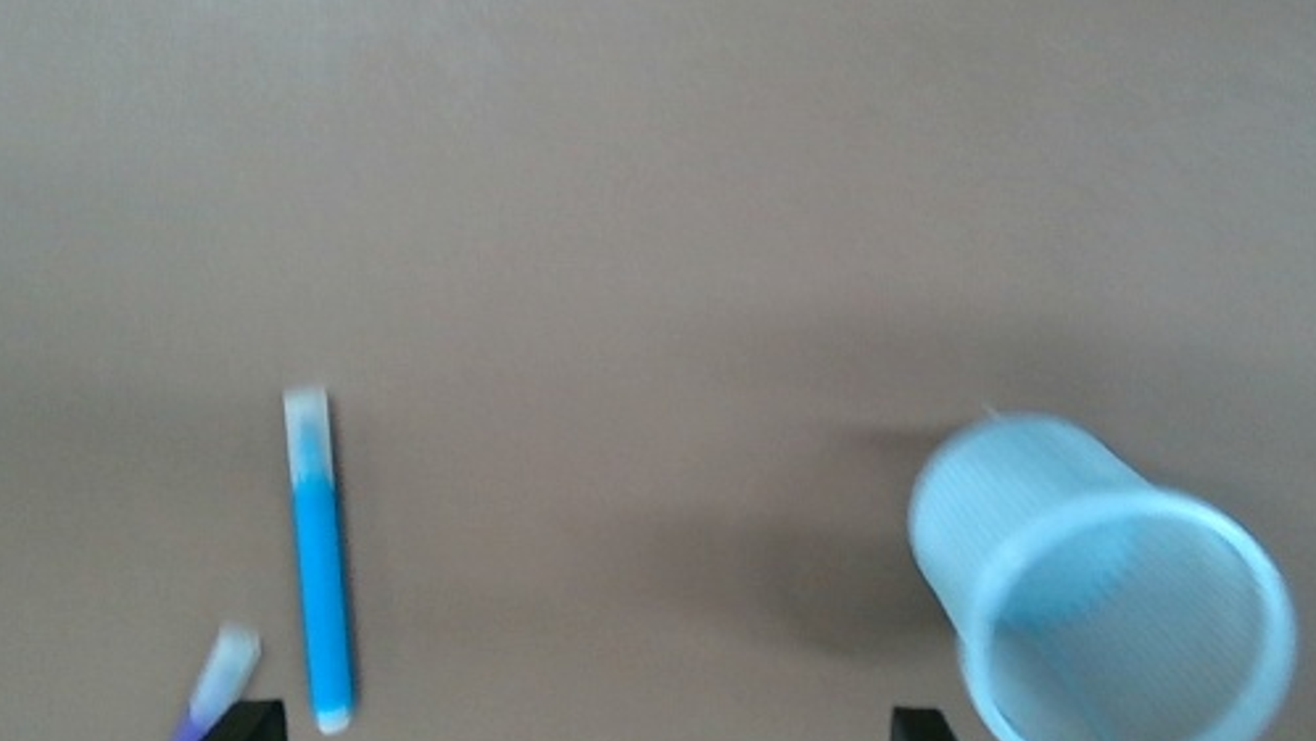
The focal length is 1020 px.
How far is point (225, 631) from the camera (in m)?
0.400
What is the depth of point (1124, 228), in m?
0.353
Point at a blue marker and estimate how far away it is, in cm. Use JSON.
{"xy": [307, 402], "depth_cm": 37.8}
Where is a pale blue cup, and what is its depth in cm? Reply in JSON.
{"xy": [1122, 618], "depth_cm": 35.8}
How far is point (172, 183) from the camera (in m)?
0.368
